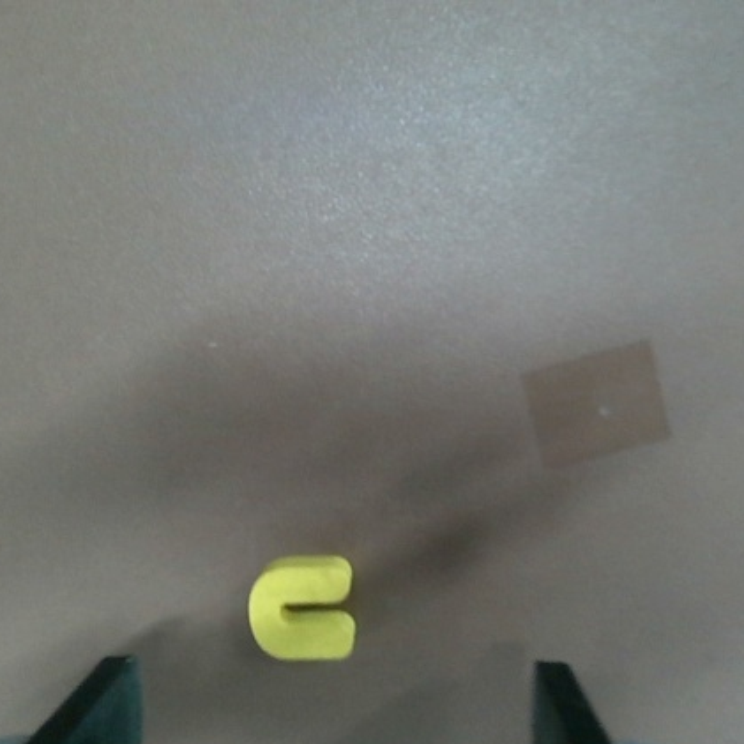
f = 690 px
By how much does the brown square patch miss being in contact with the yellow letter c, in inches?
2 in

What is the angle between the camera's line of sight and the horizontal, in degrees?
83°

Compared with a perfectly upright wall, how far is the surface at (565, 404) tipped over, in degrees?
90°

